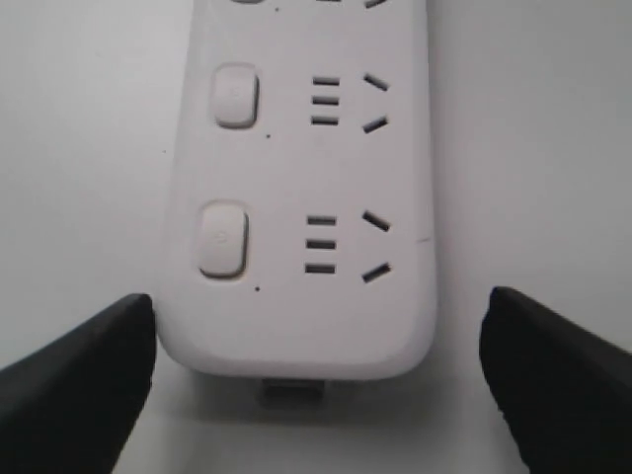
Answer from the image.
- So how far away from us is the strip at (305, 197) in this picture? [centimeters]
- 12.9 centimeters
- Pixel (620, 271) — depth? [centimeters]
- 15.5 centimeters
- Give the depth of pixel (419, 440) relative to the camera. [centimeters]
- 13.9 centimeters
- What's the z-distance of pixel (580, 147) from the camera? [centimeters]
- 16.8 centimeters
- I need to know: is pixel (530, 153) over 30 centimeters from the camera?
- No
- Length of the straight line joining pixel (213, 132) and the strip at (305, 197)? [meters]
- 0.031 meters
